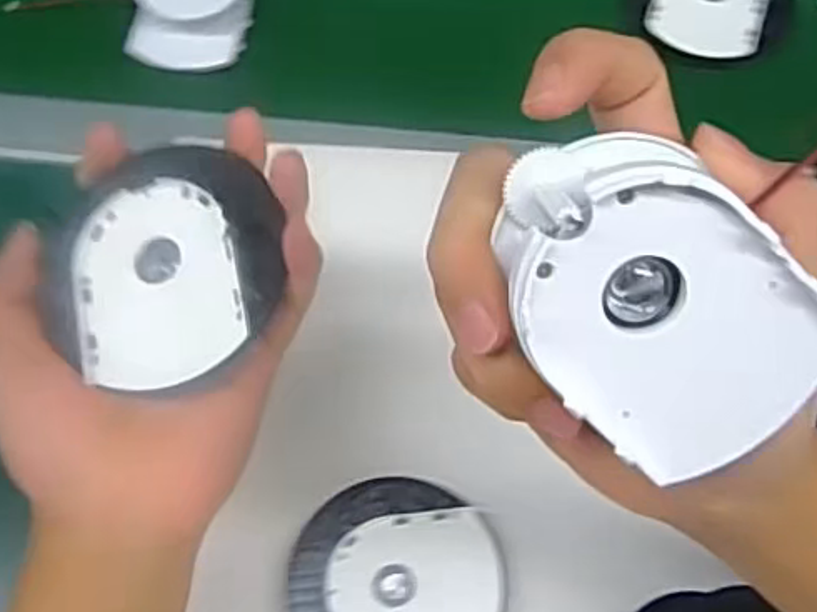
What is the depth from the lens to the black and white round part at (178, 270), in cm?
35.0
